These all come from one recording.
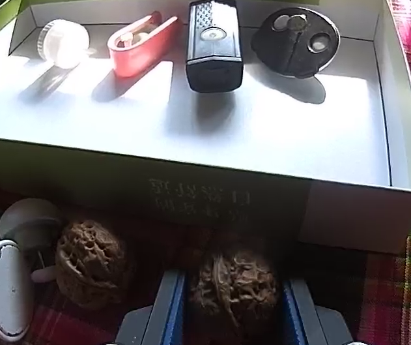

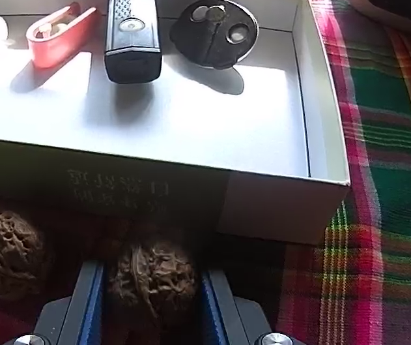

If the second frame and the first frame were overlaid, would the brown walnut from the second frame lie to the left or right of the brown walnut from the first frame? Left.
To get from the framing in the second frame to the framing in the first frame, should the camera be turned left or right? Left.
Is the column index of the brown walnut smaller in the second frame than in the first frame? Yes.
